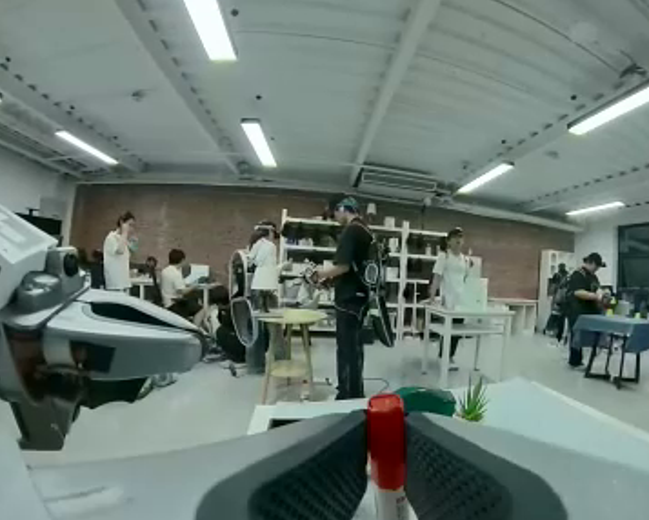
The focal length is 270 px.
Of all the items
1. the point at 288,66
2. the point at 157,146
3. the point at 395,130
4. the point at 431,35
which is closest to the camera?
the point at 431,35

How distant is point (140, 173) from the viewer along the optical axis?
465.2 centimetres

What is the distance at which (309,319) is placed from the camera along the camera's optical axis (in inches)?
79.82

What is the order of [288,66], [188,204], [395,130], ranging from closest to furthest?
[288,66] < [395,130] < [188,204]

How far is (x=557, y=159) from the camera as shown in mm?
2636

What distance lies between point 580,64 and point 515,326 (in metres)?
4.25

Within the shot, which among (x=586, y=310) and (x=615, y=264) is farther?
(x=615, y=264)

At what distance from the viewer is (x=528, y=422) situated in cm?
42.5

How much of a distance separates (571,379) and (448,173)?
3.37 m

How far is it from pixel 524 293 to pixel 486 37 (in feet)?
14.11

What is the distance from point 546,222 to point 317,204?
4.18 m

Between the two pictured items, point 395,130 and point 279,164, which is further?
point 279,164

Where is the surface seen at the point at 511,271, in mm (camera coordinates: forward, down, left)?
(4183, 171, -3325)

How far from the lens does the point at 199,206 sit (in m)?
4.72

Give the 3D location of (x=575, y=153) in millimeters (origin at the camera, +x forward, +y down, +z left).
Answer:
(2374, -1393, -2939)

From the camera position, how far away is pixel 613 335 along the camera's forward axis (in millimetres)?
1822

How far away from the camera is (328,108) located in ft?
9.39

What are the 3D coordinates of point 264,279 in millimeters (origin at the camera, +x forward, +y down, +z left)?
(2111, 141, 456)

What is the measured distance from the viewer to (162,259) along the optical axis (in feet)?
15.51

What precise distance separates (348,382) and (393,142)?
2928mm

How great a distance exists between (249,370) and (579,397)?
3176 mm

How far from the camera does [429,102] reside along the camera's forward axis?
2.42 metres
